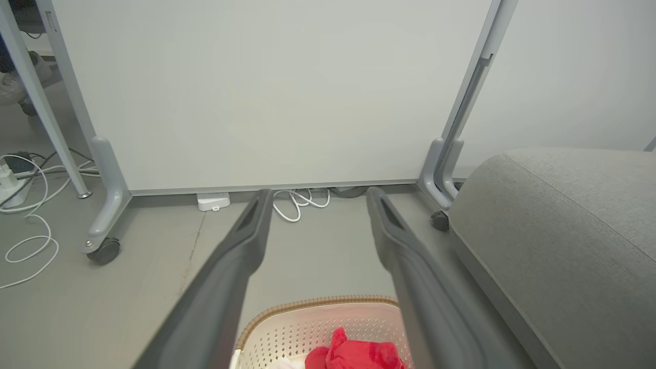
[INFO] camera-to-point at (317,18) distance: 21.5 in.
[INFO] the point at (483,42) depth value: 25.9 in.
[INFO] the point at (142,181) depth estimate: 26.7 in.
[INFO] more remote of the point at (292,70) and the point at (371,158): The point at (371,158).
[INFO] distance from camera to the point at (208,102): 23.5 in.
[INFO] real distance the point at (371,158) to the point at (385,114): 5.9 in.
[INFO] the point at (385,114) camera distance: 28.3 in.
